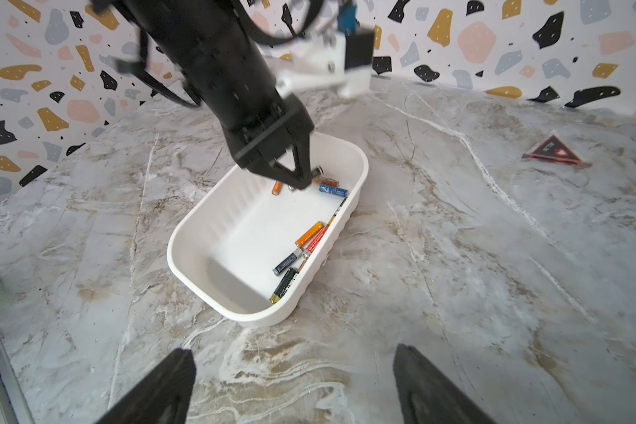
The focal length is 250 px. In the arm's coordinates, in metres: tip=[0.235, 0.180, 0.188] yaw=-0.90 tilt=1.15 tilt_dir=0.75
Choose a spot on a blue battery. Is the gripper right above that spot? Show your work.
Blue battery: at (329, 189)
Where the gripper would land: (330, 405)
Error right in the picture ≈ 0.018 m
Error up in the picture ≈ 0.238 m
Picture right, in the arm's axes = (cos(yaw), sin(yaw)) = (cos(-0.90), sin(-0.90)) = (0.622, -0.783)
Picture up, in the arm's axes = (-sin(yaw), cos(yaw)) = (0.783, 0.622)
Move = error right * picture right + error up * picture up = 0.018 * (0.622, -0.783) + 0.238 * (0.783, 0.622) = (0.198, 0.134) m
Goal = tip + move = (0.235, 0.180) + (0.198, 0.134) = (0.433, 0.314) m
Length of the move = sqrt(0.198^2 + 0.134^2) = 0.239 m
Lined up (within 0.02 m)? 0.239 >= 0.02, so no
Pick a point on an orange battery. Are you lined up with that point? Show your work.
Orange battery: at (316, 226)
Where the gripper would land: (330, 405)
Error right in the picture ≈ -0.003 m
Error up in the picture ≈ 0.178 m
Picture right, in the arm's axes = (cos(yaw), sin(yaw)) = (cos(-0.90), sin(-0.90)) = (0.622, -0.783)
Picture up, in the arm's axes = (-sin(yaw), cos(yaw)) = (0.783, 0.622)
Move = error right * picture right + error up * picture up = -0.003 * (0.622, -0.783) + 0.178 * (0.783, 0.622) = (0.138, 0.113) m
Goal = tip + move = (0.235, 0.180) + (0.138, 0.113) = (0.373, 0.293) m
Length of the move = sqrt(0.138^2 + 0.113^2) = 0.178 m
Lined up (within 0.02 m)? 0.178 >= 0.02, so no
